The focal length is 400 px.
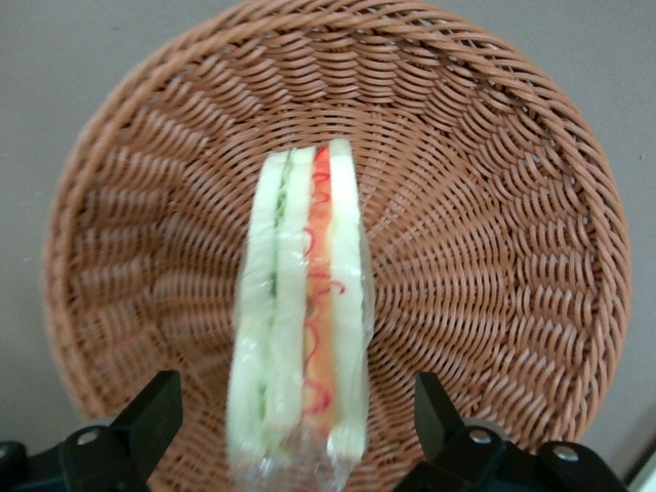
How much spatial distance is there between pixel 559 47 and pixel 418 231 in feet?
0.442

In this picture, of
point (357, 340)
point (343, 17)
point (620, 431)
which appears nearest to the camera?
point (357, 340)

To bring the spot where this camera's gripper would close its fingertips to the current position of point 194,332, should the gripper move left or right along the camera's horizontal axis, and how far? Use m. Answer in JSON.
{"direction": "left", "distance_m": 0.072}

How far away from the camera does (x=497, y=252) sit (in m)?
0.235

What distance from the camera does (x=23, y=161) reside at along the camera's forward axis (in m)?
0.243

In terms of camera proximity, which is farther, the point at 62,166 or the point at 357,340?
the point at 62,166

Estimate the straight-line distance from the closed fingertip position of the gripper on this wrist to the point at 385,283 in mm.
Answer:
95

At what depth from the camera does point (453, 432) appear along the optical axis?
0.368 ft

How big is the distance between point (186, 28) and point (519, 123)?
192mm

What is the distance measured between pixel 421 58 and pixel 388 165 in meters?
0.060

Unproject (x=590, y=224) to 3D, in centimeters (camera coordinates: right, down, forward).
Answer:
(12.7, -1.3, 19.2)

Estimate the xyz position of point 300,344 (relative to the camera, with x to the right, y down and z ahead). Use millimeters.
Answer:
(-11, 33, 141)

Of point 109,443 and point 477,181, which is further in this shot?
point 477,181

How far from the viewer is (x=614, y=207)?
0.186 meters

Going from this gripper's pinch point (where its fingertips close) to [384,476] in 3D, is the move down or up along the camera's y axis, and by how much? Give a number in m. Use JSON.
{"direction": "down", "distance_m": 0.086}

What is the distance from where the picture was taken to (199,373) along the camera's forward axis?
0.248 meters

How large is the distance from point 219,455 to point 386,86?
0.769ft

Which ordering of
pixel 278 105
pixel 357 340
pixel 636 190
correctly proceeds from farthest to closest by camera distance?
pixel 636 190 > pixel 278 105 > pixel 357 340

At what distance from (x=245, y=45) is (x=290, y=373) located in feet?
0.485

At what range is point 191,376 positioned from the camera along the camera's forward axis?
249 millimetres

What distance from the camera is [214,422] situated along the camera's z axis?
248 mm

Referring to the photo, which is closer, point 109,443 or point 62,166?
point 109,443

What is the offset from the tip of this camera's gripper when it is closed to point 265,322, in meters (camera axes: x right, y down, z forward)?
(-0.012, -0.026, -0.018)

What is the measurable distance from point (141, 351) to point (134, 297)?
3.2cm

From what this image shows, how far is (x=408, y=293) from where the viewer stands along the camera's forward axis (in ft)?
0.794

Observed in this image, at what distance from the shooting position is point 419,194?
0.231 metres

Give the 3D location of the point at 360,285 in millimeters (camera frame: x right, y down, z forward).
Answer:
(11, 13, 154)
